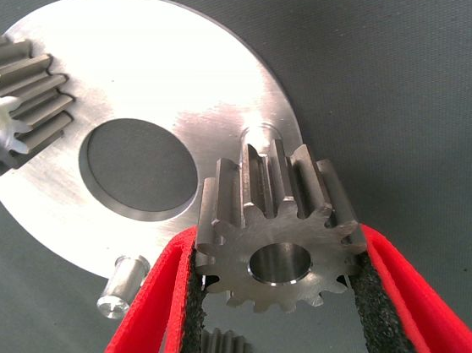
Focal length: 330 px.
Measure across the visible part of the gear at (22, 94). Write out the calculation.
Actual size ~ 4.2 cm
Edges: (22, 41), (22, 164)
Size in pixels = 164 - 41 = 123 px
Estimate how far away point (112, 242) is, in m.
0.158
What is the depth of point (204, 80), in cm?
11.8
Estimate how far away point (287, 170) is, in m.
0.083
